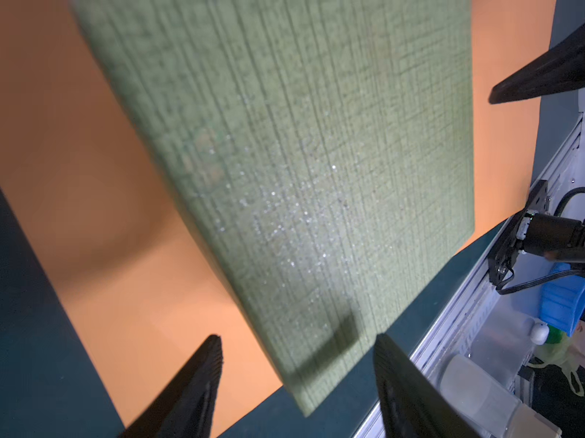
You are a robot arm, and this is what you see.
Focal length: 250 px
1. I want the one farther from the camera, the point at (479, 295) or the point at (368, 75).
The point at (479, 295)
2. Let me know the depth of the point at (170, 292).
~131 millimeters
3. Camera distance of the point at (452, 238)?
~131 millimeters
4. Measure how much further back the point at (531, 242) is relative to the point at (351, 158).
~301 millimeters
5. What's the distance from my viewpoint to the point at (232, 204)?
~65 millimeters
